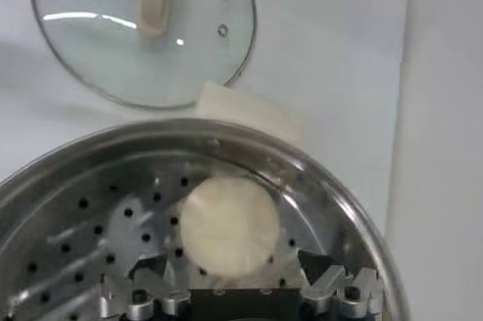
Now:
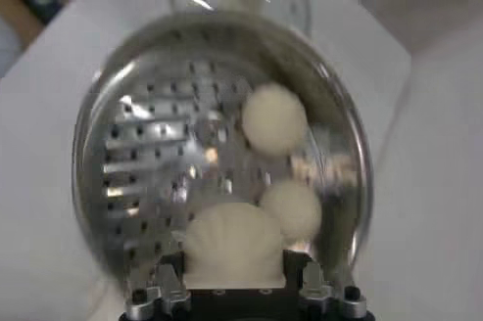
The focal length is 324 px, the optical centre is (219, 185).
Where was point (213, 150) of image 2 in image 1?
hidden
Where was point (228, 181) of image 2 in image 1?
out of view
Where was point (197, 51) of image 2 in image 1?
[78, 180]
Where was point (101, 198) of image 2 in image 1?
out of view
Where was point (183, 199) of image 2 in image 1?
out of view
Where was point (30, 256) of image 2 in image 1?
out of view
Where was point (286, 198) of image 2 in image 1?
out of view
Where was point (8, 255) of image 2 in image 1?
out of view
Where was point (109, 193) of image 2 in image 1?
out of view
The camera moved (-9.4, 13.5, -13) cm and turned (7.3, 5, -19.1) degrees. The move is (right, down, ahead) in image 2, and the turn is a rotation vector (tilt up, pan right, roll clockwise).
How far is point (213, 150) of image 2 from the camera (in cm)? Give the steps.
In image 1: hidden, so can't triangulate
Depth by eye ≈ 35.6 cm
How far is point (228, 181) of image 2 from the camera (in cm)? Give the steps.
In image 1: out of view, so can't triangulate
Depth by eye ≈ 35.9 cm
